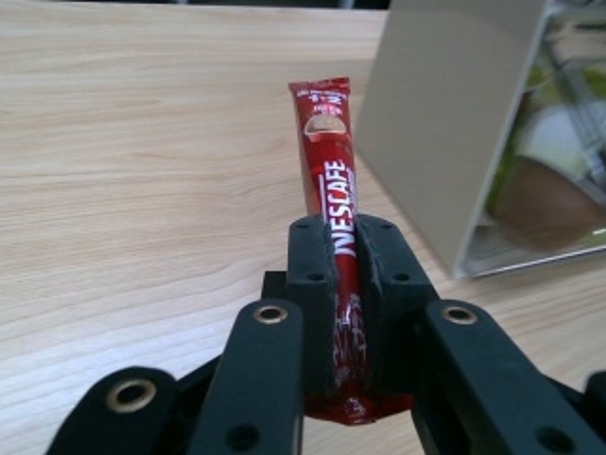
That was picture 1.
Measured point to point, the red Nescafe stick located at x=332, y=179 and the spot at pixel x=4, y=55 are 30.8 centimeters apart.
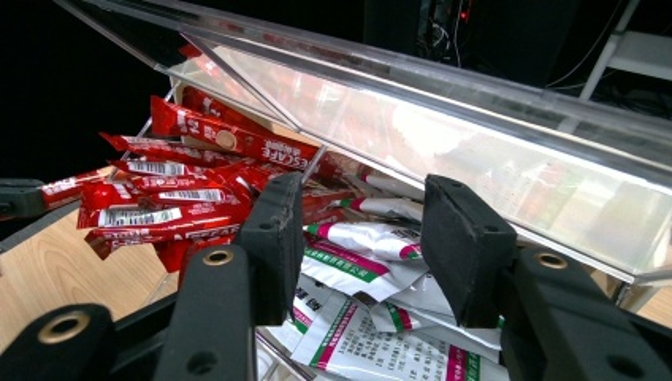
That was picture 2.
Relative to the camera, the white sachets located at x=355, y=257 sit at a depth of 16.0 centimeters.
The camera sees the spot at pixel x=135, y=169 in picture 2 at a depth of 20.6 centimeters.
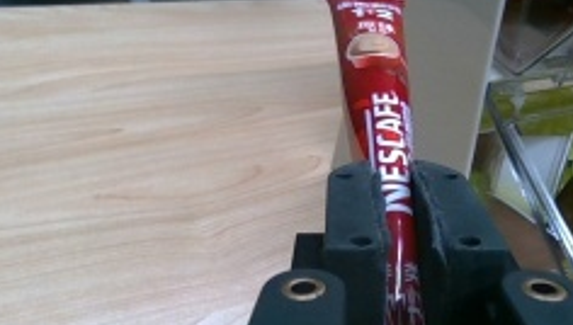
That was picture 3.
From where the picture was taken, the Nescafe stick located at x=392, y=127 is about 11.1 centimeters away.
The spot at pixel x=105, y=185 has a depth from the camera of 31.4 centimeters.
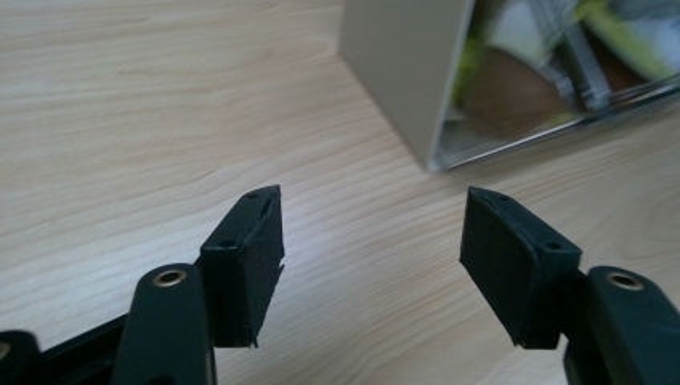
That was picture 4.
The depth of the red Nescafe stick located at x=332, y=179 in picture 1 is 11.4 centimeters.
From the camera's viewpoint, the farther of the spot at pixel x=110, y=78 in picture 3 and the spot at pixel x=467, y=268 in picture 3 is the spot at pixel x=110, y=78 in picture 3.
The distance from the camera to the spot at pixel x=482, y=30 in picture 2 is 174.4 centimeters.
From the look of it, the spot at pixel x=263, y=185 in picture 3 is 33.1 centimeters from the camera.
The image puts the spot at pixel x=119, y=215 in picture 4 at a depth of 16.1 centimeters.
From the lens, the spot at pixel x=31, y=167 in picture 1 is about 22.5 centimeters away.
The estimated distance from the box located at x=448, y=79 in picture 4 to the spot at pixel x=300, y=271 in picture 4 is 11.5 centimeters.
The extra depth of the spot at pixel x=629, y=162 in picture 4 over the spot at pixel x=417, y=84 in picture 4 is 4.7 centimeters.
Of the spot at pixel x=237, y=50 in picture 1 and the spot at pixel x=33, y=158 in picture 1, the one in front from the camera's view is the spot at pixel x=33, y=158 in picture 1.
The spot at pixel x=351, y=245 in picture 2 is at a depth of 16.1 centimeters.
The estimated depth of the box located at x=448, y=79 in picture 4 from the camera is 16.8 centimeters.
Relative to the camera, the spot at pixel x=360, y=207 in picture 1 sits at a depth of 25.3 centimeters.
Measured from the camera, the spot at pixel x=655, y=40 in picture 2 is 128.9 centimeters away.
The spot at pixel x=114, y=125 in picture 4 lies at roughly 19.0 centimeters from the camera.
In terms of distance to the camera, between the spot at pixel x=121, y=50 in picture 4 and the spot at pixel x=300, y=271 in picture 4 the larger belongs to the spot at pixel x=121, y=50 in picture 4.
